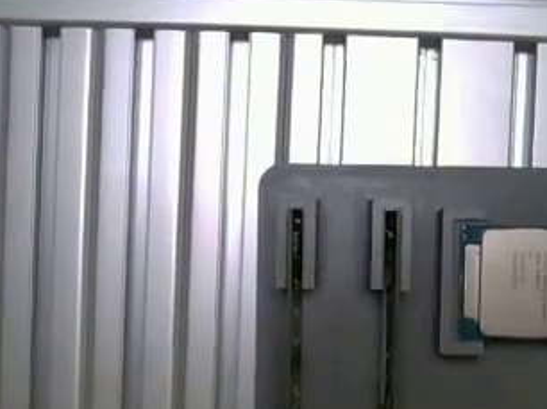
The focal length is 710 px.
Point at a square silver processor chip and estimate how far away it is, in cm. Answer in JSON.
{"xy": [528, 265], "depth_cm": 27.1}
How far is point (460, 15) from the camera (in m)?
0.289
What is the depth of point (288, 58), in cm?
29.3
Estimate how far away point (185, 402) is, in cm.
29.5
